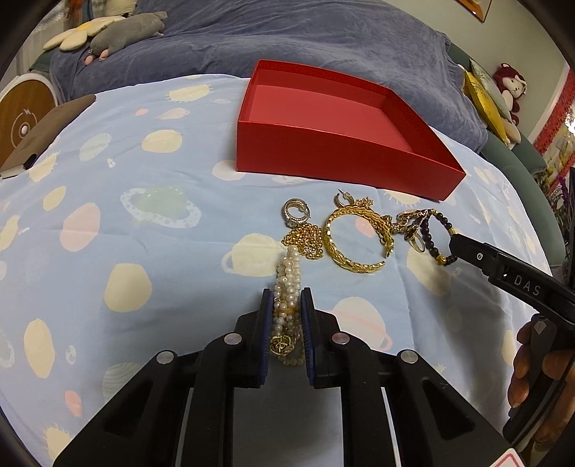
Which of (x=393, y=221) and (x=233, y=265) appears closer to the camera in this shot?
(x=233, y=265)

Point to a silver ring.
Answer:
(296, 214)

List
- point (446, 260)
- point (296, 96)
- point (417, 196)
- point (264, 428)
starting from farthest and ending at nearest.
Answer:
1. point (296, 96)
2. point (417, 196)
3. point (446, 260)
4. point (264, 428)

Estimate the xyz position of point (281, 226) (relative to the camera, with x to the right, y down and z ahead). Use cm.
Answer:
(-0.5, -1.0, 15.9)

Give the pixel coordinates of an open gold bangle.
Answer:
(354, 238)

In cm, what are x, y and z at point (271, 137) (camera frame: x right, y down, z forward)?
(-1.3, -7.8, 15.4)

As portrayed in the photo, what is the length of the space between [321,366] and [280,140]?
0.493 feet

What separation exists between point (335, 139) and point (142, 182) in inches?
6.41

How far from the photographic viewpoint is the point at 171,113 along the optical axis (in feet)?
0.716

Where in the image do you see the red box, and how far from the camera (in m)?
(344,158), 0.173 m

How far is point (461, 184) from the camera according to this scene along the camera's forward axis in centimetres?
26.5

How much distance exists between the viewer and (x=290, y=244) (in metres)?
0.152

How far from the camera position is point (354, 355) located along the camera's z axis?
64mm

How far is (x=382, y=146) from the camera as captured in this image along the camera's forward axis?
0.161m

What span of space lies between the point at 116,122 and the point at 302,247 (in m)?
0.293

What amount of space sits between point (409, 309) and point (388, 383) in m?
0.099

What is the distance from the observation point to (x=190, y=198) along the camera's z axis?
15.6cm

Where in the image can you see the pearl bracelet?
(287, 283)

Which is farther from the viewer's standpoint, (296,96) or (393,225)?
(296,96)

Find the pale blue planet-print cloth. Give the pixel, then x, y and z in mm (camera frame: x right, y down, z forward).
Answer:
(143,200), at (-114, -32, 146)

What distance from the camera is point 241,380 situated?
0.061 m

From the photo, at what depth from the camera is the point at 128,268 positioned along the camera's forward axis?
0.384 ft
